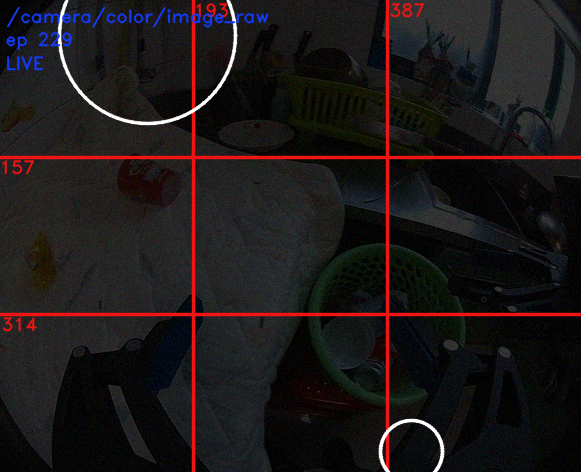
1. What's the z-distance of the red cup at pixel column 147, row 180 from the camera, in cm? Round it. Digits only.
29
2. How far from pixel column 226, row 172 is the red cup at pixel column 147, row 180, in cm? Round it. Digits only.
15
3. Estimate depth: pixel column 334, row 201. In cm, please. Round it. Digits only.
38
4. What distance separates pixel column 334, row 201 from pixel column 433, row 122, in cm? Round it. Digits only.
35
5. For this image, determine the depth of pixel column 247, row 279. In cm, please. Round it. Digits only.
26
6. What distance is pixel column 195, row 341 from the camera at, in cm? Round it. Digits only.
20
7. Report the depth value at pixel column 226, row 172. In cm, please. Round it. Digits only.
40
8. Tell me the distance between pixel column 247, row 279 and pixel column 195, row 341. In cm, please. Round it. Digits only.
10
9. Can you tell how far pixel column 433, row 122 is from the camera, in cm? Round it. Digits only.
41
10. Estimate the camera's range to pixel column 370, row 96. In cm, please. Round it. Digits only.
41
